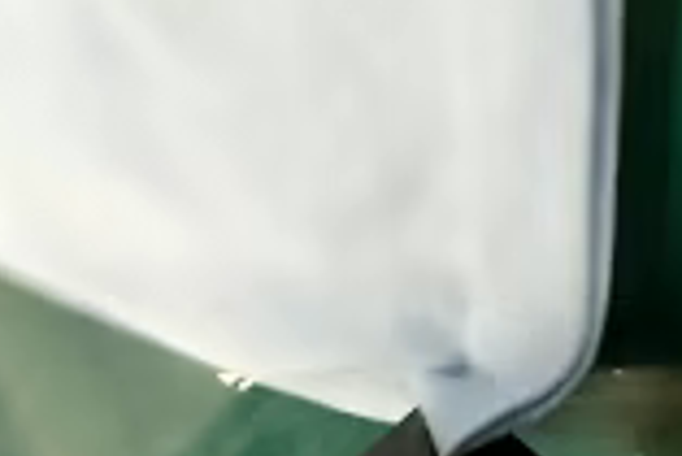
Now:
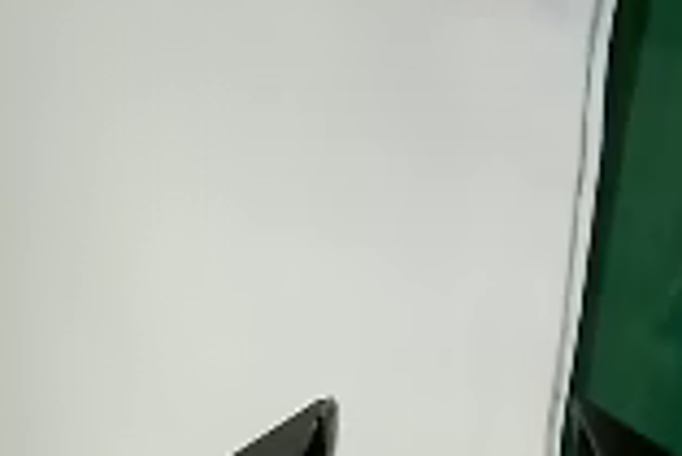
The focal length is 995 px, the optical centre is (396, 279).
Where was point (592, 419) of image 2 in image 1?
on the gripper
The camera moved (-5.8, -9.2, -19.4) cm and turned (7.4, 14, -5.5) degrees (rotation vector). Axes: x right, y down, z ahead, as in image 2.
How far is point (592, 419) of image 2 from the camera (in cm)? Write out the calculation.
Same point in image 1: it moves with the camera, so can't triangulate
Depth by eye ≈ 15.5 cm
